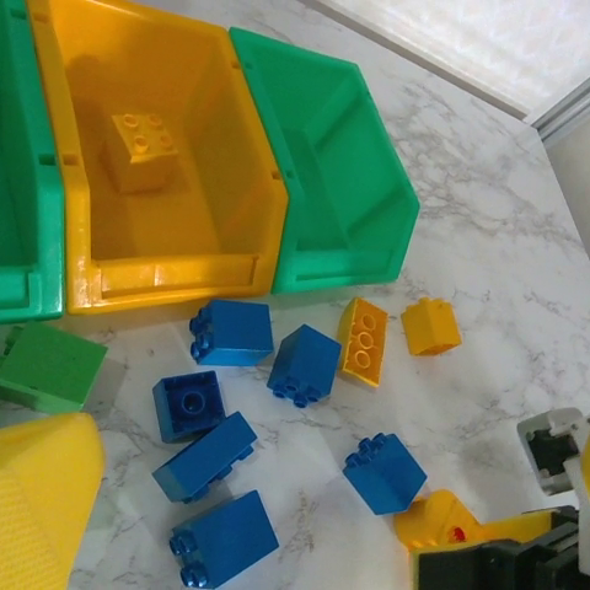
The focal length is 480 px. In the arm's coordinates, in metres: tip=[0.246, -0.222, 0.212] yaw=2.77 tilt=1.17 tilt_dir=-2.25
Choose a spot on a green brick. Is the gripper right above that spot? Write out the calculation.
Green brick: pixel (47, 366)
Going straight down, the gripper lands at: (108, 525)
Error right in the picture ≈ -0.050 m
Error up in the picture ≈ 0.062 m
Picture right, in the arm's axes = (cos(yaw), sin(yaw)) = (cos(2.77), sin(2.77)) = (-0.932, 0.363)
Picture up, in the arm's axes = (-sin(yaw), cos(yaw)) = (-0.363, -0.932)
Move = error right * picture right + error up * picture up = -0.050 * (-0.932, 0.363) + 0.062 * (-0.363, -0.932) = (0.024, -0.076) m
Goal = tip + move = (0.246, -0.222) + (0.024, -0.076) = (0.270, -0.298) m
Distance to move = sqrt(0.024^2 + (-0.076)^2) = 0.080 m
Lined up (within 0.02 m)? 0.080 >= 0.02, so no
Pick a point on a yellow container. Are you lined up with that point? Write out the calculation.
Yellow container: pixel (155, 234)
Going straight down, the gripper lands at: (108, 525)
Error right in the picture ≈ -0.015 m, after correcting for the viewing angle (in raw pixels, the point is right of the landing spot)
Error up in the picture ≈ 0.173 m
Picture right, in the arm's axes = (cos(yaw), sin(yaw)) = (cos(2.77), sin(2.77)) = (-0.932, 0.363)
Picture up, in the arm's axes = (-sin(yaw), cos(yaw)) = (-0.363, -0.932)
Move = error right * picture right + error up * picture up = -0.015 * (-0.932, 0.363) + 0.173 * (-0.363, -0.932) = (-0.049, -0.167) m
Goal = tip + move = (0.246, -0.222) + (-0.049, -0.167) = (0.197, -0.389) m
Distance to move = sqrt((-0.049)^2 + (-0.167)^2) = 0.174 m
Lined up (within 0.02 m)? 0.174 >= 0.02, so no
